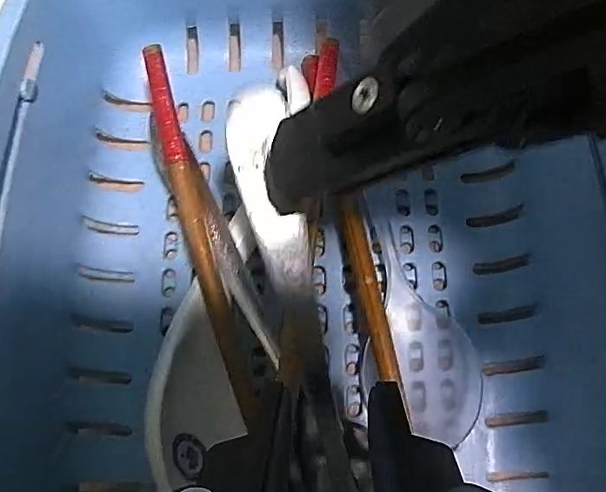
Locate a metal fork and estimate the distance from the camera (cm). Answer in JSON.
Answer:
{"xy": [279, 249], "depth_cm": 14.7}

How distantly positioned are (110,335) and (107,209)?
46 mm

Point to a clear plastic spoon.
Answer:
[427, 353]

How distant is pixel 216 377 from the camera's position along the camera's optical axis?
159mm

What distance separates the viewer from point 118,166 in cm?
19.4

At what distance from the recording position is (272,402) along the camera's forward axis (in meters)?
0.106

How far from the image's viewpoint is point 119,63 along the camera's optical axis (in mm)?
207

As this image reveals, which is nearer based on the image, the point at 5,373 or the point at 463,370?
the point at 5,373

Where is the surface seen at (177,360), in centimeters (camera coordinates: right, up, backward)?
(-3.9, -3.5, -16.0)

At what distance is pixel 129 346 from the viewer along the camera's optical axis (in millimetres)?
172

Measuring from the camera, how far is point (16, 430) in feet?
0.446

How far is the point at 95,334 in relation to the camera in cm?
17.4

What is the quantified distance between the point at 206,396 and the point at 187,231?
0.051 m

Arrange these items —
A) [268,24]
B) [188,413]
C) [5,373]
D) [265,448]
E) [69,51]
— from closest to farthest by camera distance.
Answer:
[265,448], [5,373], [188,413], [69,51], [268,24]

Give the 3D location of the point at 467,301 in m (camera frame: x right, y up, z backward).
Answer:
(0.054, -0.018, -0.170)

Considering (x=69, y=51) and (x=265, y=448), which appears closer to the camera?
(x=265, y=448)

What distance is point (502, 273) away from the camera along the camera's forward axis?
16.6cm

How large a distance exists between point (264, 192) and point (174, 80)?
0.090m

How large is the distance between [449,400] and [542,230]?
6.0 cm
